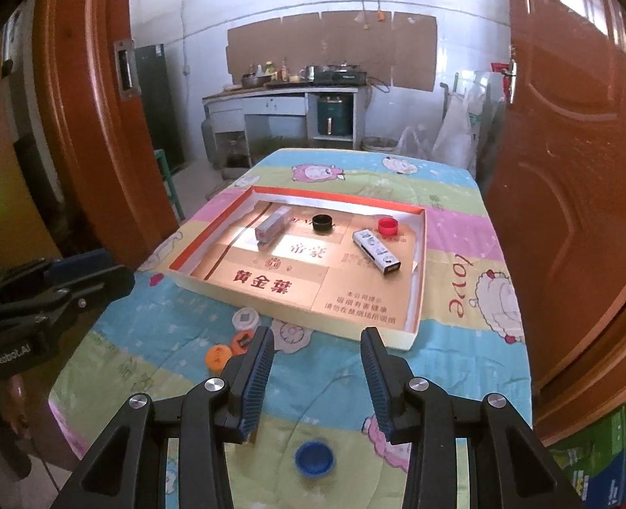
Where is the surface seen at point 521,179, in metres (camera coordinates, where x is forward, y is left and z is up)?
(0.651, -0.682, 0.258)

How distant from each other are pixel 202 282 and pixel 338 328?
160 millimetres

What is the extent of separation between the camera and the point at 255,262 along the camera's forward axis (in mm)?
347

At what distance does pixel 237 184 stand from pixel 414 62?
1875 mm

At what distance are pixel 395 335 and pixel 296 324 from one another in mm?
102

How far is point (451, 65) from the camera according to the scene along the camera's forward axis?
4.705 feet

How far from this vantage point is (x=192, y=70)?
2049 millimetres

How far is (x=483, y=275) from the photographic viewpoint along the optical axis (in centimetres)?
30.6

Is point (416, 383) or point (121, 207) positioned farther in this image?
point (121, 207)

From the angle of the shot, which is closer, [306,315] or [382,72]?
[306,315]

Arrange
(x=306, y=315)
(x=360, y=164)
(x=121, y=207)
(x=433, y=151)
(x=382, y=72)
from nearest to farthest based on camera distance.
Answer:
(x=306, y=315) → (x=121, y=207) → (x=360, y=164) → (x=433, y=151) → (x=382, y=72)

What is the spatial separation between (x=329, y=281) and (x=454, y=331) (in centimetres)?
15.5

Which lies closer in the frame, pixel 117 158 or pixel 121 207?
pixel 117 158

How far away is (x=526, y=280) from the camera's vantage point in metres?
0.580

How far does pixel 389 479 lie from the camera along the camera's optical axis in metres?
0.146

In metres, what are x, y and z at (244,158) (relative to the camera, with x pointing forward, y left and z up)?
(2.080, 0.572, 0.803)

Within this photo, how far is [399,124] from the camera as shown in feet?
6.001

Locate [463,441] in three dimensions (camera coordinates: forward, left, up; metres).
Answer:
(0.161, -0.131, -0.162)

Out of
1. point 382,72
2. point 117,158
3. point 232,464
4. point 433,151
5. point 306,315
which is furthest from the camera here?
point 382,72

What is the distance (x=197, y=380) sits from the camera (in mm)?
224

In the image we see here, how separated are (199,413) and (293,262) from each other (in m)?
0.281

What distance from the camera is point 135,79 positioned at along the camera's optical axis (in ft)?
0.871

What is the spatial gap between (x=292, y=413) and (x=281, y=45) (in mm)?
2461
